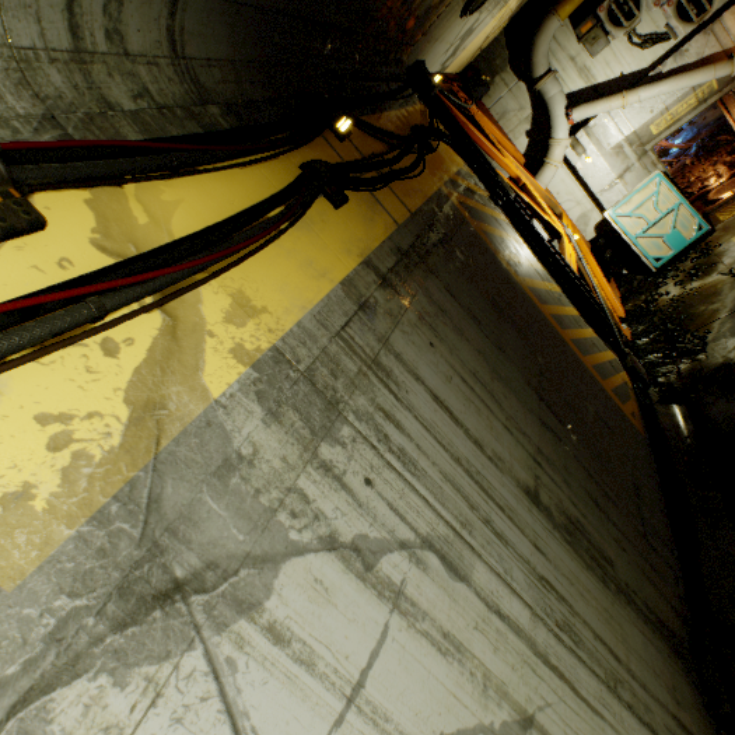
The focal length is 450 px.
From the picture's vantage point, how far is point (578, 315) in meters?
6.95

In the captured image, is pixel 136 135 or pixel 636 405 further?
pixel 636 405

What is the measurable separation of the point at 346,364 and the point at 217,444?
925 millimetres

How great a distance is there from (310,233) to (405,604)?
7.11 ft

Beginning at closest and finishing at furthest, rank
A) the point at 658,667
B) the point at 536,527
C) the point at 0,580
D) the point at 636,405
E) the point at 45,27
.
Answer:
the point at 0,580, the point at 45,27, the point at 536,527, the point at 658,667, the point at 636,405

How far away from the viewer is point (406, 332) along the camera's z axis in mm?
3130

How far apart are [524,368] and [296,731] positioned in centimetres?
348

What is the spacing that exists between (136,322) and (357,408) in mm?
1129

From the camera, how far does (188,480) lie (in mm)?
1653

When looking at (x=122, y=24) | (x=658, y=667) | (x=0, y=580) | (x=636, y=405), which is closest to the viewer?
(x=0, y=580)

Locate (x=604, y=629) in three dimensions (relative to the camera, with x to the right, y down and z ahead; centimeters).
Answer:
(160, 175, 306)

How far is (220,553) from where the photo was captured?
1615mm

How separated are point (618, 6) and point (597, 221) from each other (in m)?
4.91

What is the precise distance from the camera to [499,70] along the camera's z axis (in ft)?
35.6

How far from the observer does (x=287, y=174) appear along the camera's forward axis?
120 inches

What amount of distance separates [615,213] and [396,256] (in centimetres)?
996

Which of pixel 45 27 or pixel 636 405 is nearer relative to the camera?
pixel 45 27

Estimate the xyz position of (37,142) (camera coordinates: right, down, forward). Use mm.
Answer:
(-1271, -875, 1744)

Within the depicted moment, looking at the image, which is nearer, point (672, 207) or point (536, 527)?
point (536, 527)

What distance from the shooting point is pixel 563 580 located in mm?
2999

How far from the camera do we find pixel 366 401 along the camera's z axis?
8.19 ft

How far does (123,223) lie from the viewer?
1.96 metres

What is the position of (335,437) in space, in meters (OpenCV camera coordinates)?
(-0.15, 0.33, 2.22)
